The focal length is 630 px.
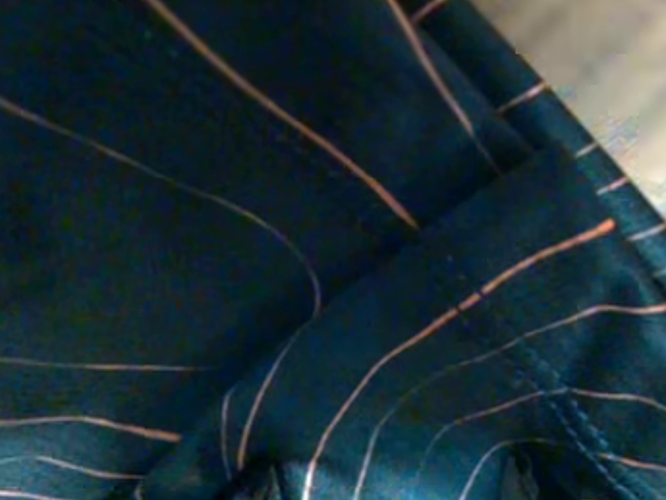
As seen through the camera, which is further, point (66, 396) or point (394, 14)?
point (66, 396)

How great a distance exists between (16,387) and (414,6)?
3.08 inches

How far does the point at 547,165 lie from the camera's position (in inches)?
3.16

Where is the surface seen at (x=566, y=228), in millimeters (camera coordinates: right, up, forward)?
(32, 3, 82)

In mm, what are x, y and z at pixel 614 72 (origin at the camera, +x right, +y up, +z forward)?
(36, 22, 77)

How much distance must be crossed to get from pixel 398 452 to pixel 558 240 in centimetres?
4.1

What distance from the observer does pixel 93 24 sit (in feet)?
0.257

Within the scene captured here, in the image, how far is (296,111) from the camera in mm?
81

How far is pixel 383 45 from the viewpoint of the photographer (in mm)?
77

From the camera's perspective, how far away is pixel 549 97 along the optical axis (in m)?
0.078

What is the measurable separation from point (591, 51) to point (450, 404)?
0.173 ft

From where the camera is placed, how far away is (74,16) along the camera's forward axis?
78mm

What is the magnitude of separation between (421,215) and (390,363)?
22 mm

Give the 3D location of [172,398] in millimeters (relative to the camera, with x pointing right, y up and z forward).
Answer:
(-24, -23, 97)

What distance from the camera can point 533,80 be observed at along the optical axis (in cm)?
7.7

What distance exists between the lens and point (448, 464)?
0.315 feet

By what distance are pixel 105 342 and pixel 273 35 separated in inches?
1.96

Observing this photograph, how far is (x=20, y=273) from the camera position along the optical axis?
9.0 cm
